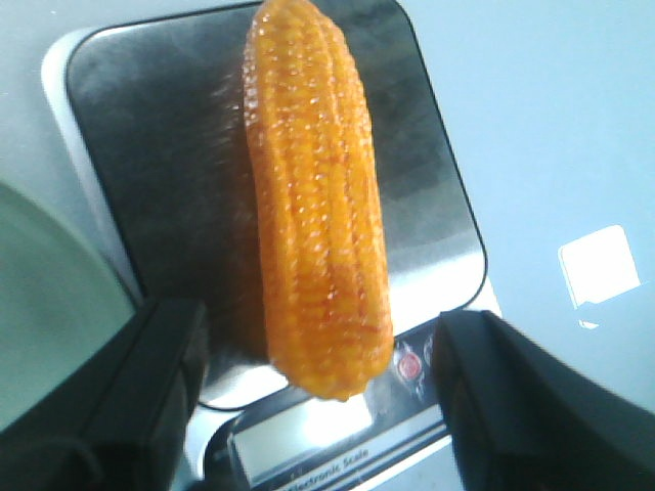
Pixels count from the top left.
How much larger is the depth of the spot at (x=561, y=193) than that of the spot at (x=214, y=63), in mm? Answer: 104
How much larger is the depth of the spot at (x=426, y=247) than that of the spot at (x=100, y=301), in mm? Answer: 32
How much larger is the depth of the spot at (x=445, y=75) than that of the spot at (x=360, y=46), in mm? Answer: 60
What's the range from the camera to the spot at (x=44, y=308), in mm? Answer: 183
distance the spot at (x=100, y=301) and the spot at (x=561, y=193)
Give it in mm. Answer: 242
